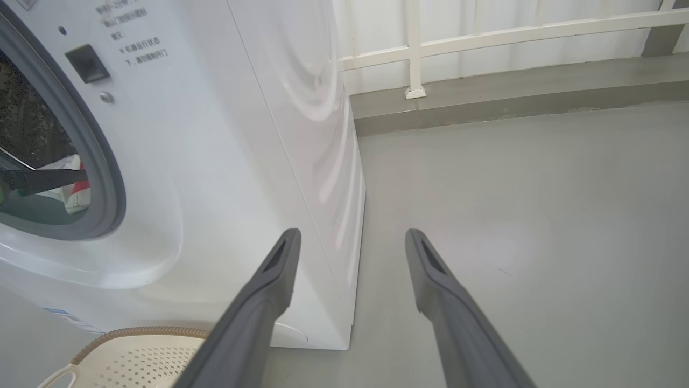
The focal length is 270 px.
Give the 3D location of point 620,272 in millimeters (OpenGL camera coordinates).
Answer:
(512, -103, -464)

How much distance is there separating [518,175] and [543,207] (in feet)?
0.437

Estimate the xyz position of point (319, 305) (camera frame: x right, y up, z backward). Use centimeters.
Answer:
(-3.0, -11.3, -33.5)

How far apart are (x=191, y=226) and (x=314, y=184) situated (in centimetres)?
13.8

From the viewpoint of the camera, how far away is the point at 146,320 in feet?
1.458

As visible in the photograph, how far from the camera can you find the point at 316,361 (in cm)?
46.7

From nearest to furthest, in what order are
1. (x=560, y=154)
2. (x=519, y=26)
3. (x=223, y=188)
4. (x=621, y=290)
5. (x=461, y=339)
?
(x=461, y=339) → (x=223, y=188) → (x=621, y=290) → (x=560, y=154) → (x=519, y=26)

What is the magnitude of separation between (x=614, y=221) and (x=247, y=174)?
744 millimetres

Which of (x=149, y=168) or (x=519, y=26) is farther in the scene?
(x=519, y=26)

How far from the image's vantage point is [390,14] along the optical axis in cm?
94.1

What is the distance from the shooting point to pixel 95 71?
0.176 m

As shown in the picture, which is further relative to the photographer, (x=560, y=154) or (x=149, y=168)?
(x=560, y=154)

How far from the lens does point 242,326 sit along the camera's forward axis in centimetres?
6.7

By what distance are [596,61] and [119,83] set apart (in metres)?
1.491

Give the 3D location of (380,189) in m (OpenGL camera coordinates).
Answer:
(0.110, 0.081, -0.790)

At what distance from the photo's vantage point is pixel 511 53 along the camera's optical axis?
40.22 inches

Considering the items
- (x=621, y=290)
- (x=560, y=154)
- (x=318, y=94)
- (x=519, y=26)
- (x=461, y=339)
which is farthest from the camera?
(x=519, y=26)

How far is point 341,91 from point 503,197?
48.1cm

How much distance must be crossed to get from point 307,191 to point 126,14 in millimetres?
195

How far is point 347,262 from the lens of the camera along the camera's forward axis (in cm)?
46.6

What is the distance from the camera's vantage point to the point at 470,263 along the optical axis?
0.547m

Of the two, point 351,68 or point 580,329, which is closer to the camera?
point 580,329

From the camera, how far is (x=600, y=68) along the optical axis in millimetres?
920
